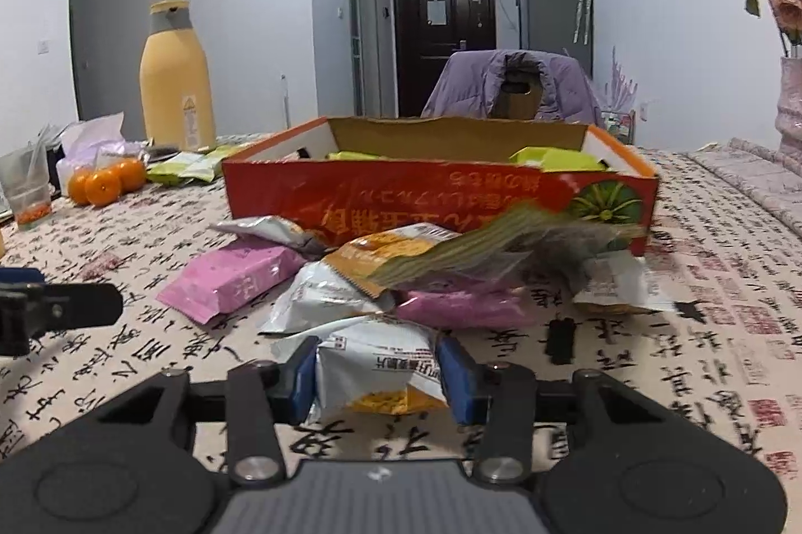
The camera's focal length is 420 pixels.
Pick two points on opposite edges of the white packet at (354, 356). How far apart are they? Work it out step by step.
Physical span ≈ 3.3 cm
Edge pixels: (349, 318), (363, 410)
Apparent span = √((363 − 349)² + (410 − 318)²) = 93 px
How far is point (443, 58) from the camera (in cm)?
442.7
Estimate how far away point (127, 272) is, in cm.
29.4
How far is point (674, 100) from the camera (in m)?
1.26
